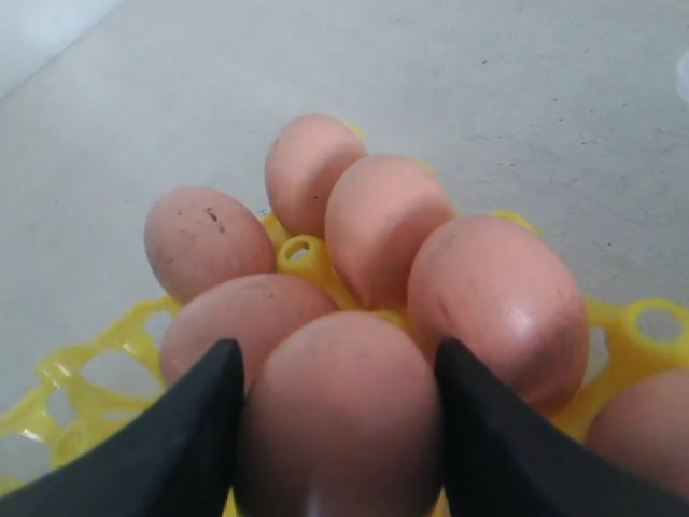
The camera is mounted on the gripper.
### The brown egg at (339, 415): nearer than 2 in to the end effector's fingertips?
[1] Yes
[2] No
1

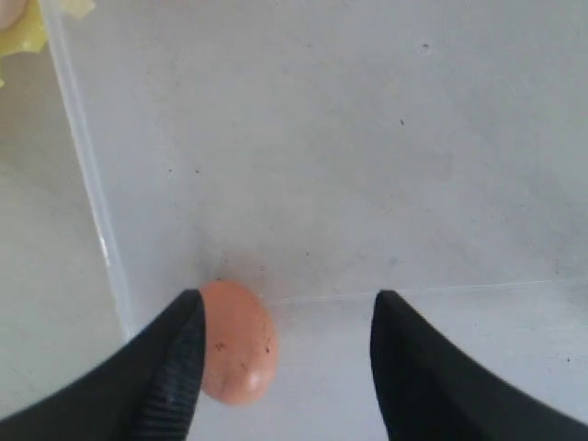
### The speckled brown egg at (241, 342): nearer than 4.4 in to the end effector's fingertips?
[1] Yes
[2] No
1

